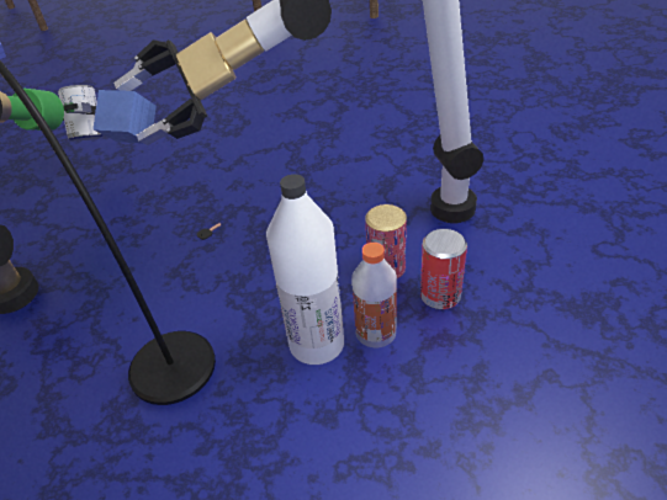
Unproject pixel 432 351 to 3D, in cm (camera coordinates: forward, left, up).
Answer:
(86.0, -15.0, -15.5)

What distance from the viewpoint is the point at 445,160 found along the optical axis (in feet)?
3.270

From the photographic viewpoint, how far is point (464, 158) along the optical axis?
38.67 inches

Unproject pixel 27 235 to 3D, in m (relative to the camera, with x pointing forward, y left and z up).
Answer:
(1.149, 0.638, 0.030)

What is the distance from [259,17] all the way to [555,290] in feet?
2.037

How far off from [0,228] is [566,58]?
4.621ft

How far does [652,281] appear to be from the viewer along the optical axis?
934 mm

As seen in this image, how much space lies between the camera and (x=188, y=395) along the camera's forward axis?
81.8 centimetres

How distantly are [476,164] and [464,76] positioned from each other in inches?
6.46

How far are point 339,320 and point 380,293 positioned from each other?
0.081 metres

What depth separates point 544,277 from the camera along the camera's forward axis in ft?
3.139

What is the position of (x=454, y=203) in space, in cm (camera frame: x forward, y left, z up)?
(106.3, -22.5, 8.6)

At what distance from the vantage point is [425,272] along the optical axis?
882mm

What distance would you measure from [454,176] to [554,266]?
0.750ft

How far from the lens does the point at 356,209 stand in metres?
1.129

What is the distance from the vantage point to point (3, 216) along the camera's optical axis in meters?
1.208

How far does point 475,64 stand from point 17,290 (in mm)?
1246

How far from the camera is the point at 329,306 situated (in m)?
0.785
